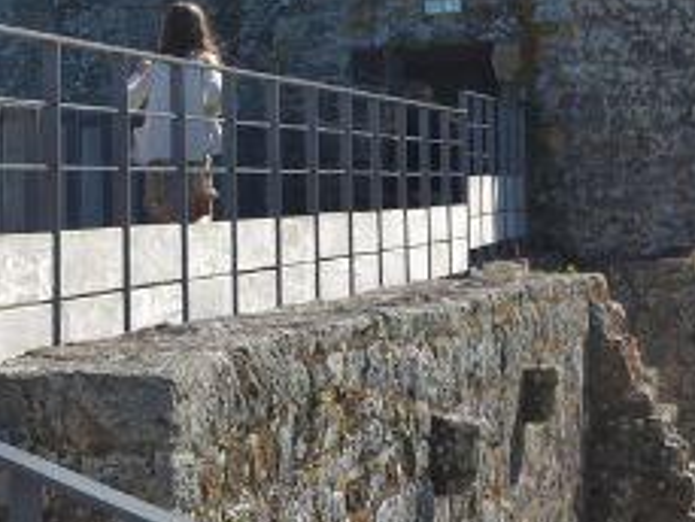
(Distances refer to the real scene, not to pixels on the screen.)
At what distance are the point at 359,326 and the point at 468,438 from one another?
40.2 inches

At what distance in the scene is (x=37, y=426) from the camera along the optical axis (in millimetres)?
5863

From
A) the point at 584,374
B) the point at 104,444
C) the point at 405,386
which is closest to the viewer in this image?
the point at 104,444

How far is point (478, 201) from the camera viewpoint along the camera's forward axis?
44.1ft

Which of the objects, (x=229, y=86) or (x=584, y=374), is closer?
(x=229, y=86)

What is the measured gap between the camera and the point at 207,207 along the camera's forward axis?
9759mm

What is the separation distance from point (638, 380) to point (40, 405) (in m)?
7.36

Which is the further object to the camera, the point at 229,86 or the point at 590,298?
the point at 590,298

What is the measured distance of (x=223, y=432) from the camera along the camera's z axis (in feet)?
20.8

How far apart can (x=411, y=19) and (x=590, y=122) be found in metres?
1.33

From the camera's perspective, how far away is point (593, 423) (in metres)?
12.6

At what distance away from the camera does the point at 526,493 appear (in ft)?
34.8

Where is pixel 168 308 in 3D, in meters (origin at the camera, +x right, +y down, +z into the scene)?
(-0.62, 0.17, 7.97)

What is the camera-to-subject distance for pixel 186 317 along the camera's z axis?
7.89 metres

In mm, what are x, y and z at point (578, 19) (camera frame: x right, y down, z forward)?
(1481, -1571, 15050)

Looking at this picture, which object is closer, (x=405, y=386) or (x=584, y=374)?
(x=405, y=386)

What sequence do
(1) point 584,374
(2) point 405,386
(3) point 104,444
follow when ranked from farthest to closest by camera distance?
(1) point 584,374
(2) point 405,386
(3) point 104,444

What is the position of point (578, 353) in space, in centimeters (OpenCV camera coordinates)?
(120, 48, 1238)

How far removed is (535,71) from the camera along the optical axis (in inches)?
594

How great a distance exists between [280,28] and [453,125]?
1335 millimetres

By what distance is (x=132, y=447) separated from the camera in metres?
5.84

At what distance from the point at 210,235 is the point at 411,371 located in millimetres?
890

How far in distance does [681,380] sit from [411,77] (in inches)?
105
